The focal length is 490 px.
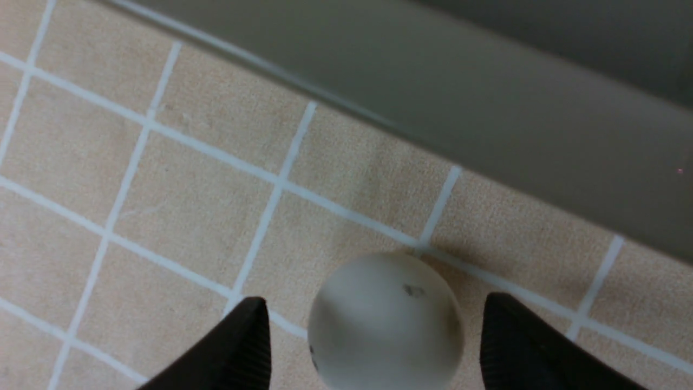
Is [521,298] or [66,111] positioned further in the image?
[66,111]

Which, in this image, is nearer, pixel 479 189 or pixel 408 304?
pixel 408 304

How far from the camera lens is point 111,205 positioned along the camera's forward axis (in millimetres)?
162

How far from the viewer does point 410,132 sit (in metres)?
0.054

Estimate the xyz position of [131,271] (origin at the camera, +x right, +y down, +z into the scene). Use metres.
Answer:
(-0.074, 0.022, 0.162)

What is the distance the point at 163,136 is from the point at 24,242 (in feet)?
0.208

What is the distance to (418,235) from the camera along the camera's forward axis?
145 millimetres

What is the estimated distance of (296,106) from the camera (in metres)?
0.150

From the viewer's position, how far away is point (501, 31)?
0.450 feet

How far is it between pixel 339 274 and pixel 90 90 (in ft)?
0.350

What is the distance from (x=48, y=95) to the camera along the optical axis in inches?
6.48

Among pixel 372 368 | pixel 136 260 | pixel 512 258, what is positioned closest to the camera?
pixel 372 368

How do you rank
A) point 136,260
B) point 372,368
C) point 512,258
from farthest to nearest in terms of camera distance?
point 136,260, point 512,258, point 372,368

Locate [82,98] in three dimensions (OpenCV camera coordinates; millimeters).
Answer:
(-90, -35, 162)

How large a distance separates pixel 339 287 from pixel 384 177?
0.041m

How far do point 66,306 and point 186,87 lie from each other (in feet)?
0.278

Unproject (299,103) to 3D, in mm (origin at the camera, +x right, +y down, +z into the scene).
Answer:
(-17, -31, 150)

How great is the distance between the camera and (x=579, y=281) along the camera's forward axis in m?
0.137

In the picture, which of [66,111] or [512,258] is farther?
[66,111]

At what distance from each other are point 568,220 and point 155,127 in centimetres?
12.9

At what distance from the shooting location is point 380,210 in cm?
14.6

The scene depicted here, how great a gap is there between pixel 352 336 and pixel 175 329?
0.247 ft

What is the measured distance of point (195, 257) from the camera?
6.20 inches
